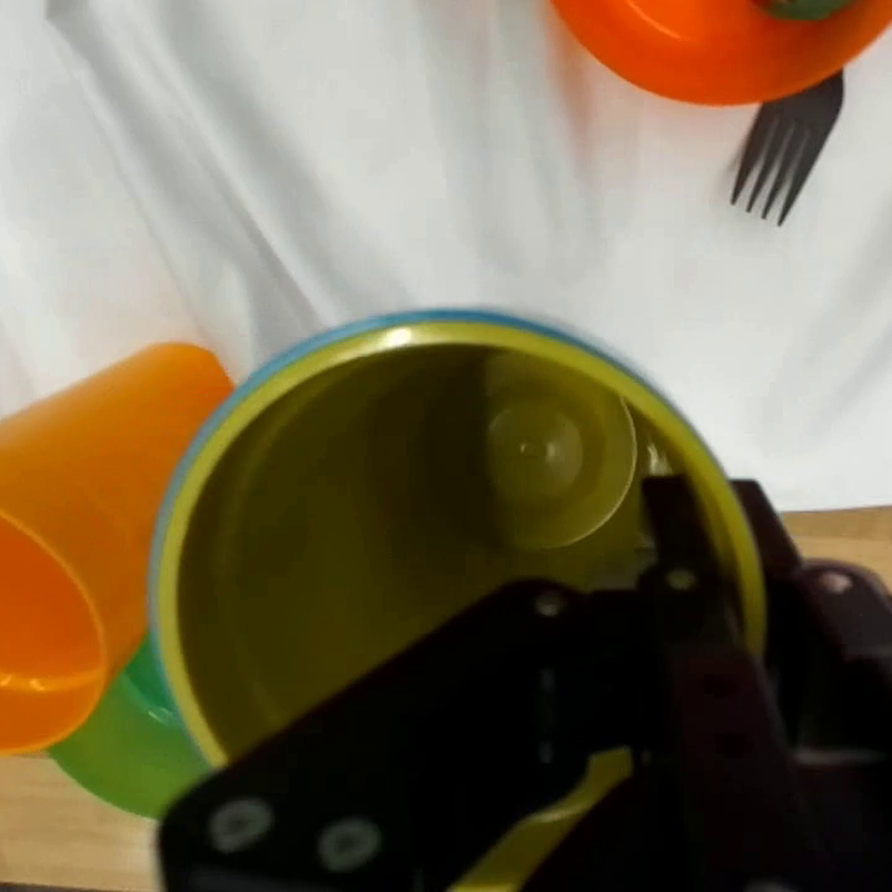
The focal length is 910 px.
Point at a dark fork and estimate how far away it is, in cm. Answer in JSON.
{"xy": [791, 141], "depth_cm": 31.5}
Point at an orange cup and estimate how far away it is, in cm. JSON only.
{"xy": [0, 559], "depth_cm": 28.7}
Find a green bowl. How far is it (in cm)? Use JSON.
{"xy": [129, 743], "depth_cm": 42.4}
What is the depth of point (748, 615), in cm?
13.1
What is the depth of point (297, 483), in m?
0.182
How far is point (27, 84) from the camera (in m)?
0.325
